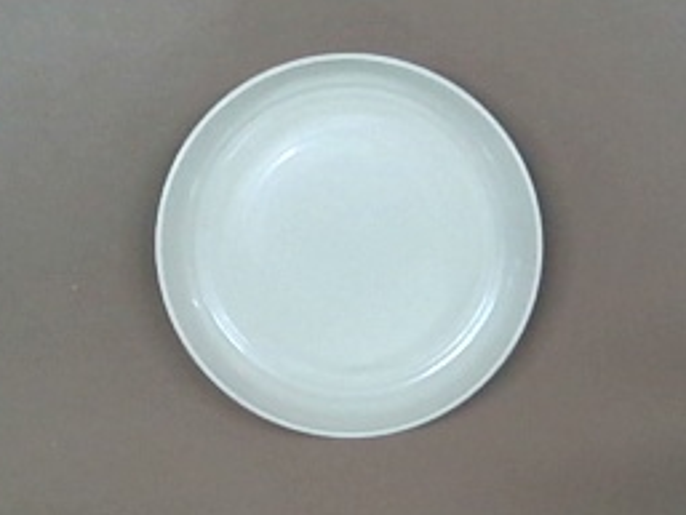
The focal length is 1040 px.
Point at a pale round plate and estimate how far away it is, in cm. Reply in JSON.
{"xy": [348, 225], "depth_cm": 55.0}
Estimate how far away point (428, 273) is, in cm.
55.5
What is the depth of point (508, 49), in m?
0.537
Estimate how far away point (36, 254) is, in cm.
55.9
